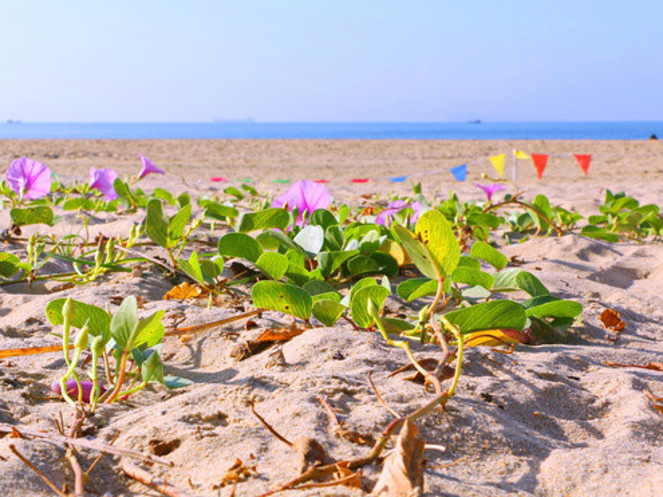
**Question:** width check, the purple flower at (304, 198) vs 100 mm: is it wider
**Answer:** no

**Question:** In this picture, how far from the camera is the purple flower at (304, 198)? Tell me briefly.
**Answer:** That's 1190 mm.

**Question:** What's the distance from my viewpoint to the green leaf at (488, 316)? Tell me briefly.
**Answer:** The depth is 830 mm.

